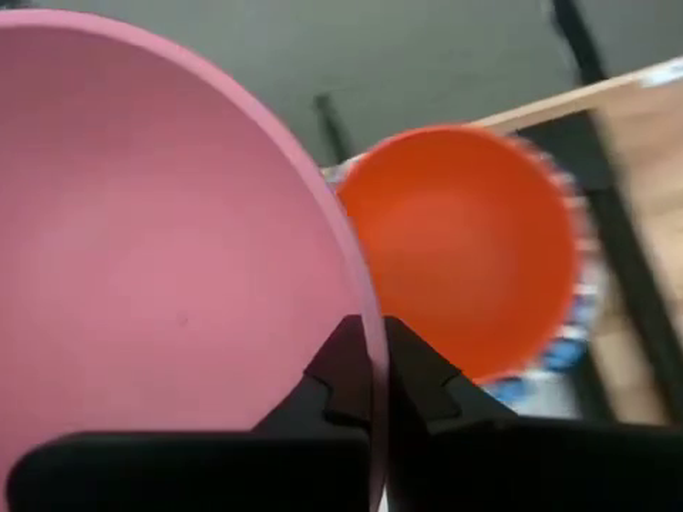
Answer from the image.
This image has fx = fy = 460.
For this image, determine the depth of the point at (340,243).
Approximately 8.1 cm.

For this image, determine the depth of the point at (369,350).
Approximately 8.4 cm.

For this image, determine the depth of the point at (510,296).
Approximately 28.0 cm.

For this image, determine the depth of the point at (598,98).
Approximately 36.6 cm.

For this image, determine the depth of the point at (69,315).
Approximately 13.3 cm.

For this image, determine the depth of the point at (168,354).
Approximately 13.3 cm.

